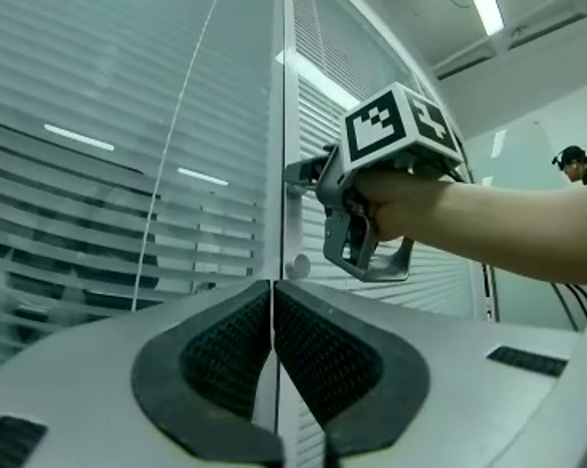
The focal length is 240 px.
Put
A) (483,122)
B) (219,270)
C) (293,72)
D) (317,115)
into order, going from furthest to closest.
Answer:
(483,122) > (317,115) > (293,72) > (219,270)

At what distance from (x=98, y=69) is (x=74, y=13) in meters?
0.104

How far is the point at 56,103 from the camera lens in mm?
160

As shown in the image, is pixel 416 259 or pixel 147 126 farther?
pixel 416 259

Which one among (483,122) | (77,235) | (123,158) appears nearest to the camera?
(77,235)

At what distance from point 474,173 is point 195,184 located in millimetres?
2806

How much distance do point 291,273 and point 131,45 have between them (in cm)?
37.3

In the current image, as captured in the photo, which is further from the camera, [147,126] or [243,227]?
[243,227]

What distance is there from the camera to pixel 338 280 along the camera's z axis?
1.409 ft

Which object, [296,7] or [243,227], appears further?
[296,7]

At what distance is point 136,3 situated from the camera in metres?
0.208

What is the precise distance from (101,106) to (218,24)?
0.281 metres

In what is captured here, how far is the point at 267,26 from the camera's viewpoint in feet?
1.334

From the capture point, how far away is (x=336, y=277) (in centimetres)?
42.8

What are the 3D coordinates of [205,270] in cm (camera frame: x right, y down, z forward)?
(-10.1, 4.6, 27.8)

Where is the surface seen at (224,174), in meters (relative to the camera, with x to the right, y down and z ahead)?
(-0.092, -0.077, 0.307)

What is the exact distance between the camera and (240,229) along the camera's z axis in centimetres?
31.6

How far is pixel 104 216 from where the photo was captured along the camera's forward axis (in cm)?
20.4

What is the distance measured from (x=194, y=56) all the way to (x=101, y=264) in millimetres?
316

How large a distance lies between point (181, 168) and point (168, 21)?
25.3 cm

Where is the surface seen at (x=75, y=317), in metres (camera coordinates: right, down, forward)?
(-0.196, 0.091, 0.180)

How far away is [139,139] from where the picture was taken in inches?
9.03

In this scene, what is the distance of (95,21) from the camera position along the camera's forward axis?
17.2 cm
